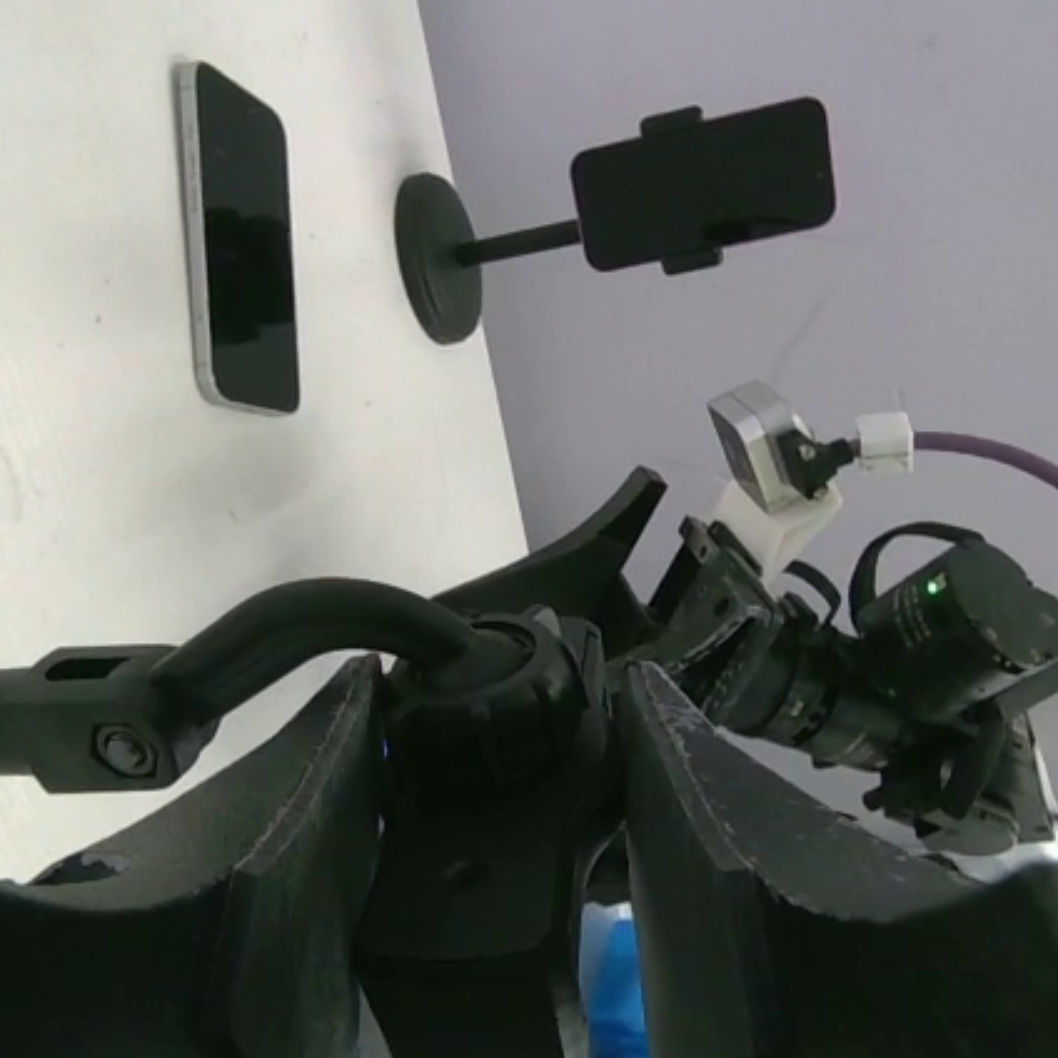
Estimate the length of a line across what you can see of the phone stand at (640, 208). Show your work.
Actual size ≈ 25.9 cm
Endpoints: (399, 267), (828, 162)
Size in pixels = √((828 - 399)² + (267 - 162)²) = 442 px
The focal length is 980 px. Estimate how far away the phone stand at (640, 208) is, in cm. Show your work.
Distance from the camera = focal length · actual size / size in pixels = 980 · 25.9 / 442 = 57.4 cm
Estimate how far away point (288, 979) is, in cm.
8.4
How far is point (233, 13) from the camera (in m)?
0.457
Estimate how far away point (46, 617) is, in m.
0.323
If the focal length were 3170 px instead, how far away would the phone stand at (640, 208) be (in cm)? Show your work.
Distance from the camera = focal length · actual size / size in pixels = 3170 · 25.9 / 442 = 185.8 cm
